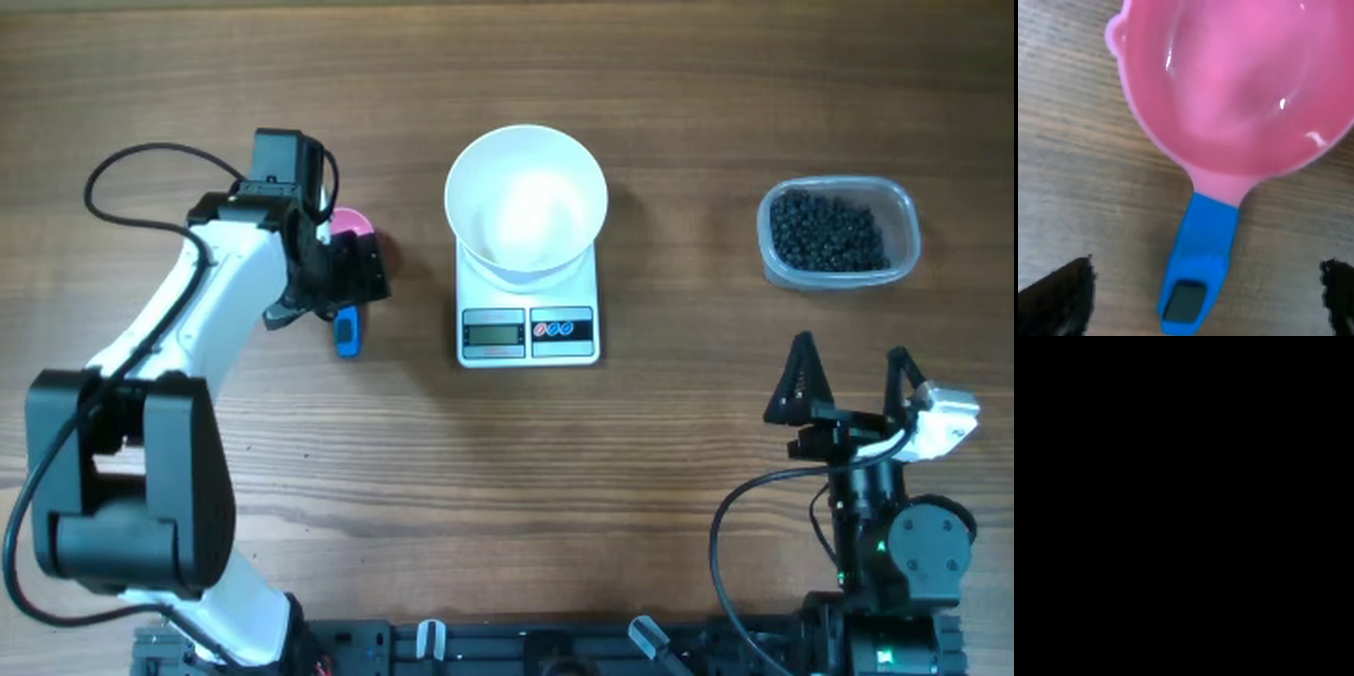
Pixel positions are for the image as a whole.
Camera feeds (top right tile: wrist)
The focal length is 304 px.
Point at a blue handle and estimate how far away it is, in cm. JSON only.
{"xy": [1197, 257], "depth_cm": 12.0}
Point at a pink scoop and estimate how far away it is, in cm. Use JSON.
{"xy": [1248, 85], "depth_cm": 11.3}
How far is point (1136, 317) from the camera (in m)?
0.149
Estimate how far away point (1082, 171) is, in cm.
12.6
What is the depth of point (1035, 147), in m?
0.122
